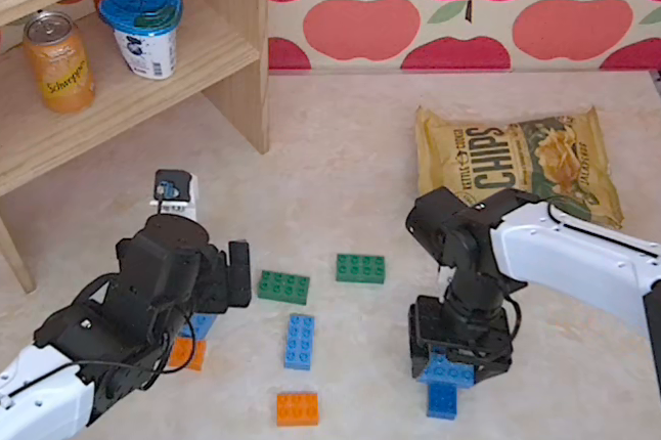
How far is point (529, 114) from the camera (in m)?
1.174
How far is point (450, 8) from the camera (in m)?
1.189
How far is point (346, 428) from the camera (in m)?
0.876
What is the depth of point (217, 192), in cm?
109.0
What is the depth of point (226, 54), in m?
0.964
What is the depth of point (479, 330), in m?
0.796
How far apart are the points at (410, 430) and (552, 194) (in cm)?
36.6
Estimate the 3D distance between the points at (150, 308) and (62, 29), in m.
0.360
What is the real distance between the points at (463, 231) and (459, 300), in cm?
11.2
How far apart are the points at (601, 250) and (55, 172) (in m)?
0.580
